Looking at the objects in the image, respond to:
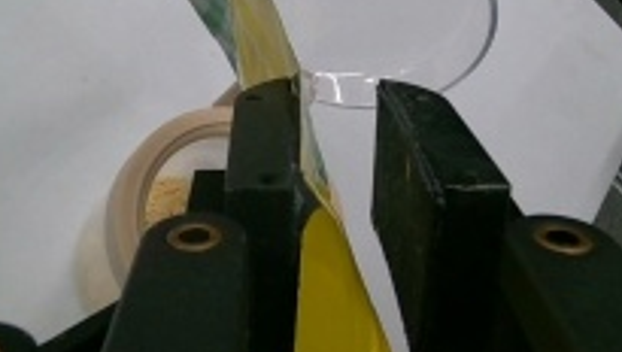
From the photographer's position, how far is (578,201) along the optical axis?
414 millimetres

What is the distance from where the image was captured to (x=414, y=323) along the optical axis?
8.9cm

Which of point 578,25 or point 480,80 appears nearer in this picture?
point 480,80

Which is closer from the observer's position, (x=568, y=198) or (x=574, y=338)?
(x=574, y=338)

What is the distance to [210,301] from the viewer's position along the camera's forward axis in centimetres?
6.5

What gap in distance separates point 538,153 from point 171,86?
0.751 ft

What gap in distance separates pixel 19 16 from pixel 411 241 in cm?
26.5

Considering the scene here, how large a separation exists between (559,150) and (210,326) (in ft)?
1.294

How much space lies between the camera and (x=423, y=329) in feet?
0.288

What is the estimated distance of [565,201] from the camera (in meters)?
0.410

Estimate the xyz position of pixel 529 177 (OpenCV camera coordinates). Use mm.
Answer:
(130, 0, 403)

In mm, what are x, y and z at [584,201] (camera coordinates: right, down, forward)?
(167, 15, 417)

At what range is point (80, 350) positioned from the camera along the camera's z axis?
7.1 centimetres

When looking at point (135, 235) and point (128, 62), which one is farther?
point (128, 62)

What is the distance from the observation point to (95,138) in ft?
0.968

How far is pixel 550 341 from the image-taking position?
66mm

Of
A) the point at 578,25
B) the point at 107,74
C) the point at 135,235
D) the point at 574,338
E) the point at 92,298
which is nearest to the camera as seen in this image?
the point at 574,338

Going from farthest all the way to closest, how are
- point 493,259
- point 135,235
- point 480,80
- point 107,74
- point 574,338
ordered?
point 480,80 > point 107,74 > point 135,235 > point 493,259 > point 574,338

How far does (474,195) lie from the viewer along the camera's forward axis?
81 millimetres

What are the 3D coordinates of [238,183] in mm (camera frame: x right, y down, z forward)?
(-9, 1, 82)

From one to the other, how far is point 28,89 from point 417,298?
250mm
